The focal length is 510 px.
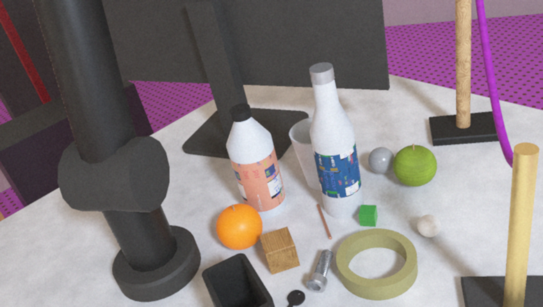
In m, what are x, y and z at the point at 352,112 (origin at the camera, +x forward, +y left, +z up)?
(0.988, -0.158, 0.081)

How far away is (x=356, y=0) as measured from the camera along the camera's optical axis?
0.735 metres

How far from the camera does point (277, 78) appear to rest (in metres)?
0.883

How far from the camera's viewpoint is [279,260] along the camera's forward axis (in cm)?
67.0

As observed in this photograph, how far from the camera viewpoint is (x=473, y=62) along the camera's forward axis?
106.58 inches

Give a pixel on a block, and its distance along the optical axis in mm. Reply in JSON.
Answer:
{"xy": [280, 250], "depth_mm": 662}

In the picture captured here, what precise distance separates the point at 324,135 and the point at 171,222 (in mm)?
309

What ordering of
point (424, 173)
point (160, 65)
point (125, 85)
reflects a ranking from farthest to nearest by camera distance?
1. point (125, 85)
2. point (160, 65)
3. point (424, 173)

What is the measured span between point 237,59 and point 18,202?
6.668 feet

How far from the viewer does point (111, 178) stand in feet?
1.929

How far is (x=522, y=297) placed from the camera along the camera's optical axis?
52.6cm

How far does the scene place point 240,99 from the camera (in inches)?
36.25

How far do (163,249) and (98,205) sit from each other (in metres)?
0.114

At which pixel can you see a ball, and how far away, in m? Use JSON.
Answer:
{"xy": [429, 226], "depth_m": 0.662}

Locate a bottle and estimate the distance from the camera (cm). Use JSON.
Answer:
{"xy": [255, 164], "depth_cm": 72.3}

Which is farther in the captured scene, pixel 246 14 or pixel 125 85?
pixel 125 85

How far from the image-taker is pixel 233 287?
2.012 ft

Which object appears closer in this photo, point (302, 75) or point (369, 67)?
point (369, 67)

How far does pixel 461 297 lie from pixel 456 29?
0.394 metres

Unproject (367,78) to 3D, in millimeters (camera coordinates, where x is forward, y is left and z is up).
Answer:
(802, -153, 119)
